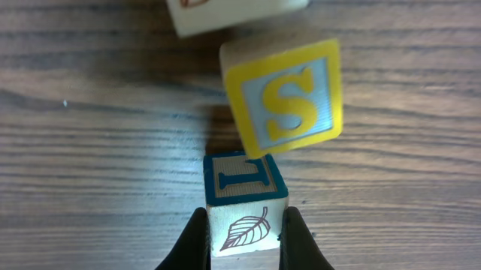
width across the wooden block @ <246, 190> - 2.7 centimeters
